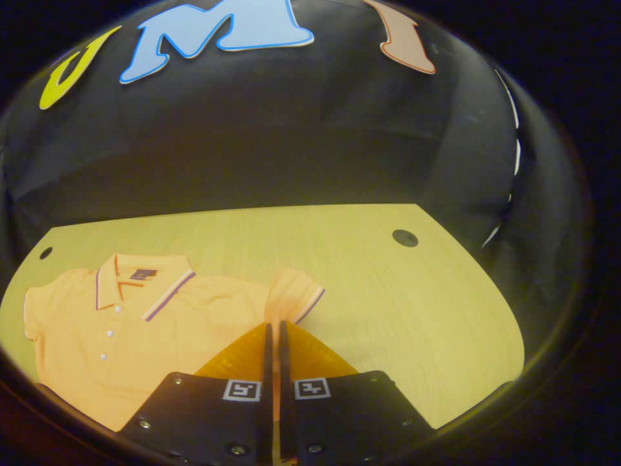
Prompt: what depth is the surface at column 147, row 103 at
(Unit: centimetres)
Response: 20.0

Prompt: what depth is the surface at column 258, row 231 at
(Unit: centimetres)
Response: 33.8

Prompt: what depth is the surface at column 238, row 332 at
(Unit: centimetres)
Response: 18.4

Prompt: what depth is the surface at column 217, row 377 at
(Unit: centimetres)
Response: 6.4

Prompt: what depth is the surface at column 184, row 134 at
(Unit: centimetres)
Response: 26.7

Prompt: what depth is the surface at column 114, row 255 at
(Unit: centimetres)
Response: 22.1

